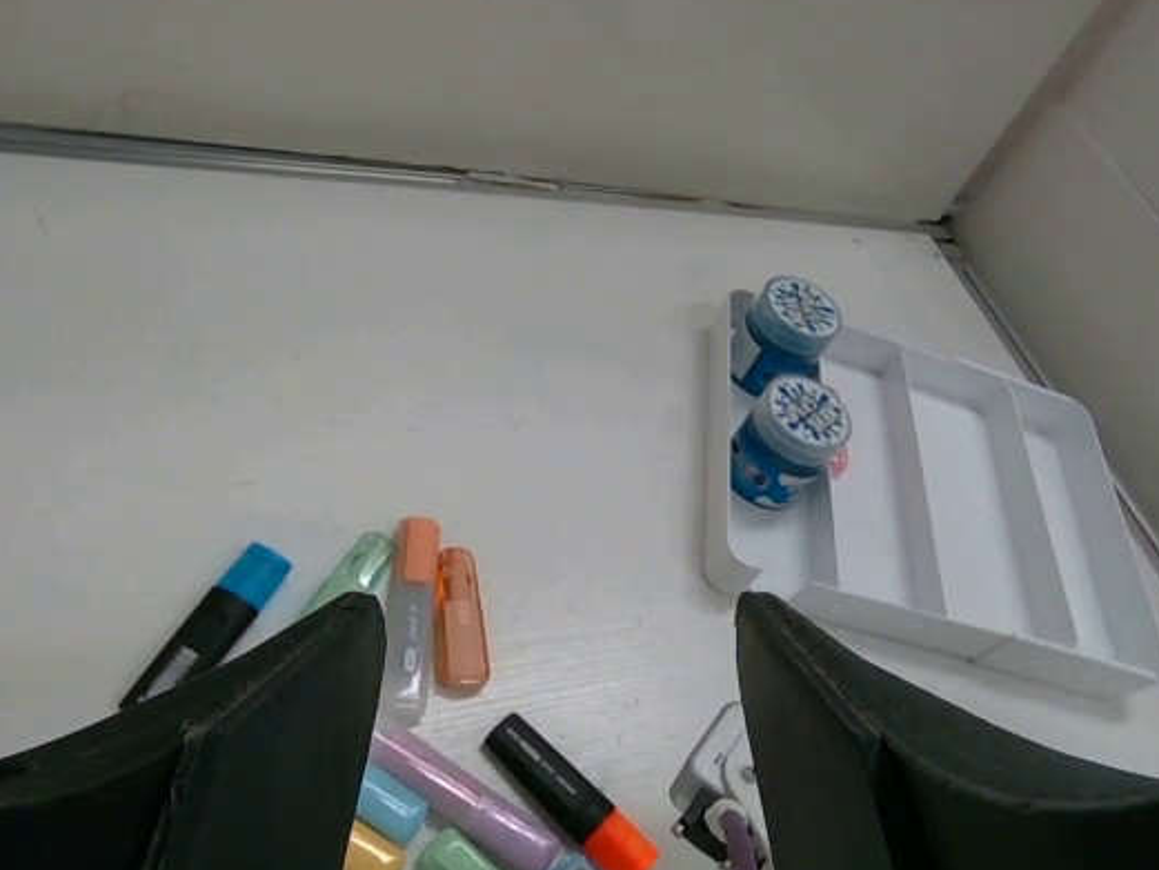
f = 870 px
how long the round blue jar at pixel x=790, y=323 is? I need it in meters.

~0.088 meters

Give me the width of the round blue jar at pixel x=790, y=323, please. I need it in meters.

~0.061 meters

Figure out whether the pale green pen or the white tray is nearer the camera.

The pale green pen

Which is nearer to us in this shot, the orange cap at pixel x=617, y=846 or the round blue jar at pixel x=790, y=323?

The orange cap

